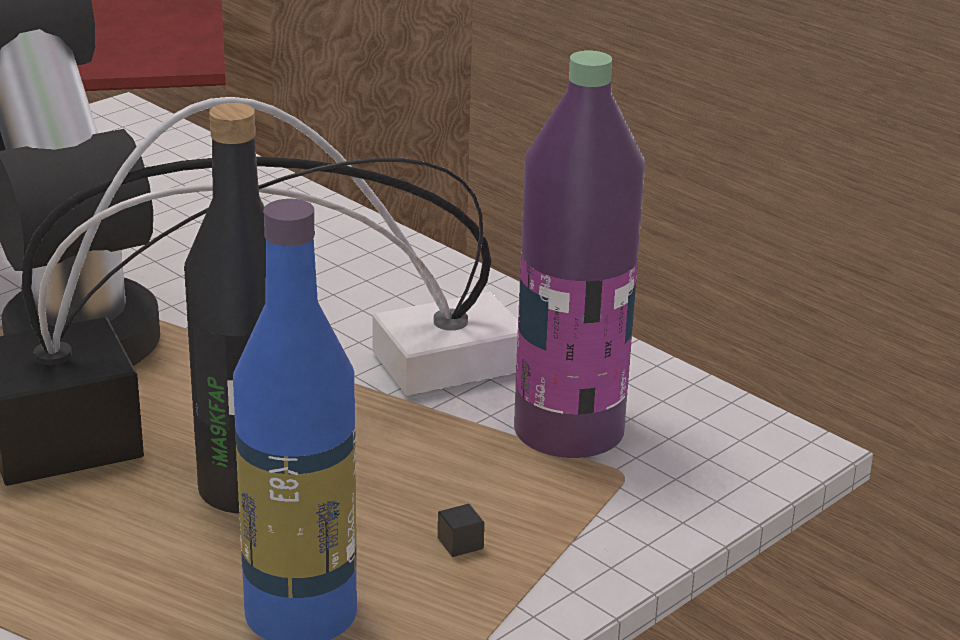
Q: Between the bottle at <578, 269> and pixel <649, 211>, which is further from where the shot was taken?
A: I think pixel <649, 211>.
Q: How far does the camera sit from the block at <460, 530>?
A: Looks like 1.25 meters.
Q: What is the direct line distance between the block at <460, 530> and the bottle at <578, 269>?
A: Just about 0.21 meters.
Q: distance pixel <649, 211> and pixel <185, 629>
A: About 2.61 meters, straight-line.
Q: What's the as-the-crow-flies distance from pixel <86, 69> to pixel <584, 314>?
A: About 1.97 meters.
